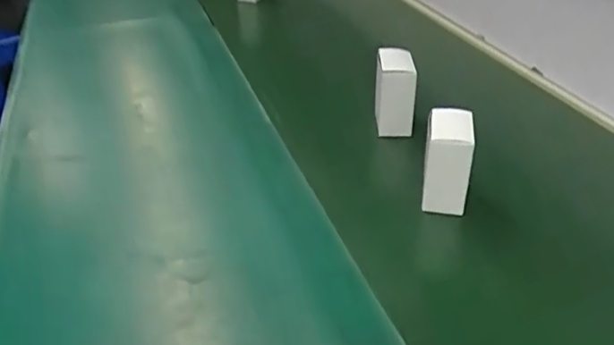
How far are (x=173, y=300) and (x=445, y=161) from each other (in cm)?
28.5

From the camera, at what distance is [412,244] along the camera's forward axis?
0.821 m

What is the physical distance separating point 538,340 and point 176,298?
0.960ft

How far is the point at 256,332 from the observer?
450mm

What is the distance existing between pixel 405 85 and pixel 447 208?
173 mm

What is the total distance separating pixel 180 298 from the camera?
485 millimetres

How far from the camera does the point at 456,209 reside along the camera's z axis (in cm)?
57.8

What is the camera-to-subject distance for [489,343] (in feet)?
1.330

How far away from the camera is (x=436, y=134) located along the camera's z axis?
1.767 ft

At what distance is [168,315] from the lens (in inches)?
18.50

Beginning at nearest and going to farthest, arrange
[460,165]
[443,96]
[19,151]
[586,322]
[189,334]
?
[586,322] < [189,334] < [460,165] < [443,96] < [19,151]

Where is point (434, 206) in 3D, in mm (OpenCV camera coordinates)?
(133, 36, 581)

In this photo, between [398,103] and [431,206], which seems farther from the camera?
[398,103]

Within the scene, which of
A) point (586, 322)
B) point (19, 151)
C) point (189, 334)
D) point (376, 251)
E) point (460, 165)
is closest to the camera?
point (586, 322)

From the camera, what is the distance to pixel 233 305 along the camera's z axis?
47.5 cm

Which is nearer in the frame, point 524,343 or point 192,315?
point 524,343

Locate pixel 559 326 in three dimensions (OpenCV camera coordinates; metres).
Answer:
(0.183, 0.112, 0.405)

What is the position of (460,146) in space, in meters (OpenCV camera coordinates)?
(0.146, -0.025, 0.533)

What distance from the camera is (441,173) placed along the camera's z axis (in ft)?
1.820

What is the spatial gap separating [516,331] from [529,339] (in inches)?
0.47

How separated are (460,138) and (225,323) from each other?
27.5cm

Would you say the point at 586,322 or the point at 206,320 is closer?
the point at 586,322

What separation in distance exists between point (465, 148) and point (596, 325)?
19.5cm
